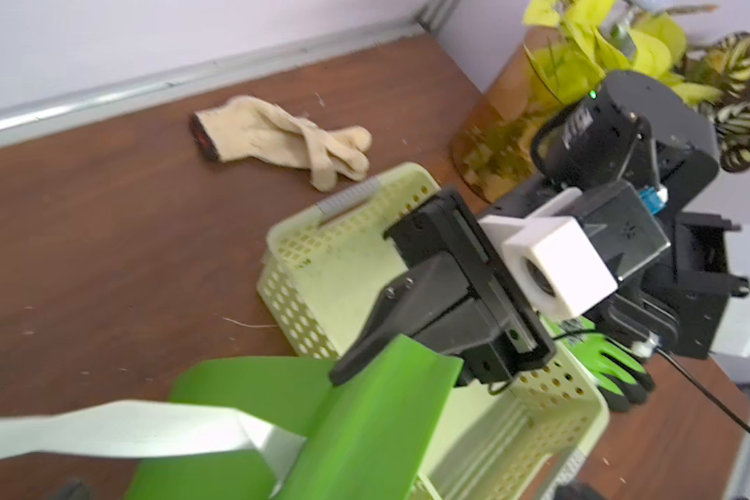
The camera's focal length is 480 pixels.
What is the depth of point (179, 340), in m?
0.41
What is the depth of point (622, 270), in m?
0.17
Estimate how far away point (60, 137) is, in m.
0.47
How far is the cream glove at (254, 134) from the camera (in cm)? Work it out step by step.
Actual size ~ 21.0 cm
Edges: (192, 117), (368, 166)
Apparent size = sqrt((368 - 192)**2 + (166 - 117)**2) = 183 px
Depth = focal length * actual size / apparent size = 480 * 21.0 / 183 = 55.1 cm
